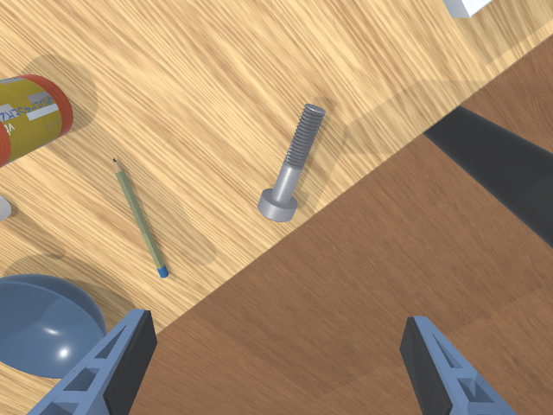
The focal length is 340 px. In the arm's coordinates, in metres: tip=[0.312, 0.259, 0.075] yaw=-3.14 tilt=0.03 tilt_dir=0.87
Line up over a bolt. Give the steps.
Bolt: at (291, 168)
Where the gripper would land: (285, 168)
Gap right in the image ~ 0.004 m
Gap up in the image ~ 0.001 m
Image right, in the arm's axes = (cos(yaw), sin(yaw)) = (cos(-3.14), sin(-3.14)) = (-1.000, -0.002)
Image up, in the arm's axes = (-sin(yaw), cos(yaw)) = (0.002, -1.000)
Move = gap right * image right + gap up * image up = 0.004 * (-1.000, -0.002) + 0.001 * (0.002, -1.000) = (-0.004, -0.001) m
Goal = tip + move = (0.312, 0.259) + (-0.004, -0.001) = (0.308, 0.258) m
Length of the move = sqrt((-0.004)**2 + (-0.001)**2) = 0.004 m
Lined up before the move (within 0.02 m)? 0.004 < 0.02, so yes
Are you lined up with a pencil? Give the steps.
Pencil: at (140, 219)
Where the gripper would land: (285, 168)
Gap right in the image ~ -0.126 m
Gap up in the image ~ -0.057 m
Image right, in the arm's axes = (cos(yaw), sin(yaw)) = (cos(-3.14), sin(-3.14)) = (-1.000, -0.002)
Image up, in the arm's axes = (-sin(yaw), cos(yaw)) = (0.002, -1.000)
Move = gap right * image right + gap up * image up = -0.126 * (-1.000, -0.002) + (-0.057) * (0.002, -1.000) = (0.126, 0.057) m
Goal = tip + move = (0.312, 0.259) + (0.126, 0.057) = (0.438, 0.316) m
Length of the move = sqrt(0.126**2 + 0.057**2) = 0.138 m
Lined up (within 0.02 m)? 0.138 >= 0.02, so no
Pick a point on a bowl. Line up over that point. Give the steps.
Bowl: at (47, 324)
Where the gripper would land: (285, 168)
Gap right in the image ~ -0.256 m
Gap up in the image ~ -0.198 m
Image right, in the arm's axes = (cos(yaw), sin(yaw)) = (cos(-3.14), sin(-3.14)) = (-1.000, -0.002)
Image up, in the arm's axes = (-sin(yaw), cos(yaw)) = (0.002, -1.000)
Move = gap right * image right + gap up * image up = -0.256 * (-1.000, -0.002) + (-0.198) * (0.002, -1.000) = (0.256, 0.199) m
Goal = tip + move = (0.312, 0.259) + (0.256, 0.199) = (0.568, 0.458) m
Length of the move = sqrt(0.256**2 + 0.199**2) = 0.324 m
Lined up before the move (within 0.02 m)? 0.324 >= 0.02, so no
